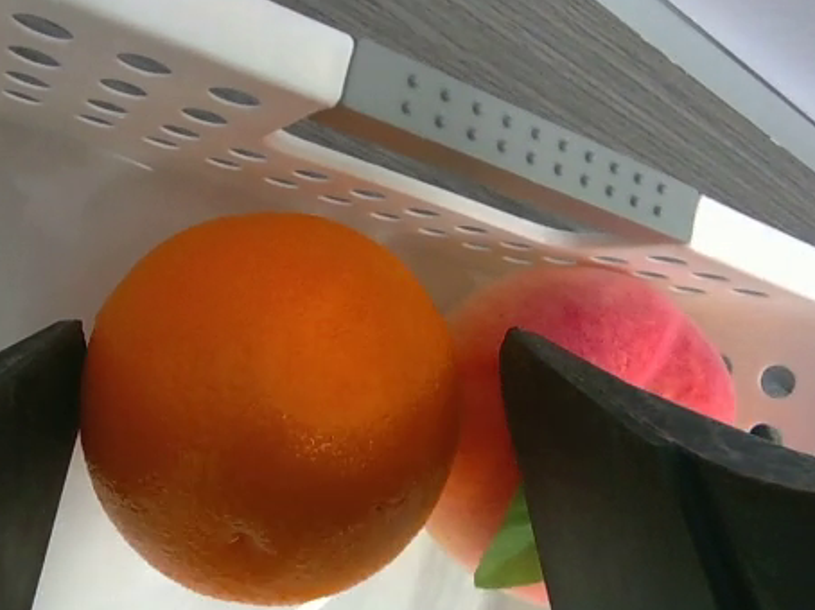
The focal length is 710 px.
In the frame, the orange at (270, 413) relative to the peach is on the left.
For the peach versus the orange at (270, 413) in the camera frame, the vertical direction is up.
